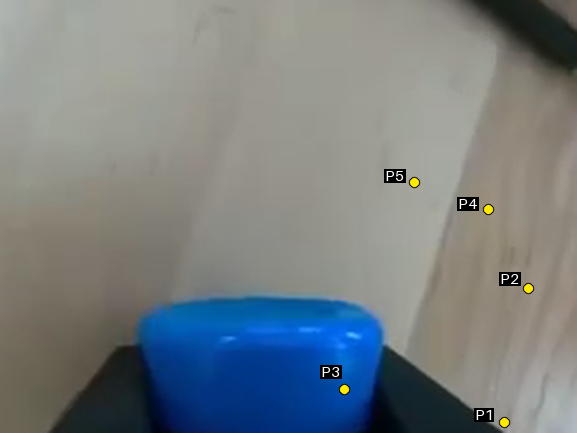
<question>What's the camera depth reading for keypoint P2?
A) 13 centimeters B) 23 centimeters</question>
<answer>A)</answer>
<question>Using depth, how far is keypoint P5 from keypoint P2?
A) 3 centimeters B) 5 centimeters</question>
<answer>A)</answer>
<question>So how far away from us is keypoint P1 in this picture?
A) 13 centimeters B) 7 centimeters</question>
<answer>A)</answer>
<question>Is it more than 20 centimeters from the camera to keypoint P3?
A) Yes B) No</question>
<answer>B)</answer>
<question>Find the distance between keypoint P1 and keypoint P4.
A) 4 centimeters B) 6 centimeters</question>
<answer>A)</answer>
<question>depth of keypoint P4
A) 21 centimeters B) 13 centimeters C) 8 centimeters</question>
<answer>B)</answer>
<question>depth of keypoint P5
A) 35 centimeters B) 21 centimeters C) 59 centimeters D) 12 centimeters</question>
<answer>D)</answer>
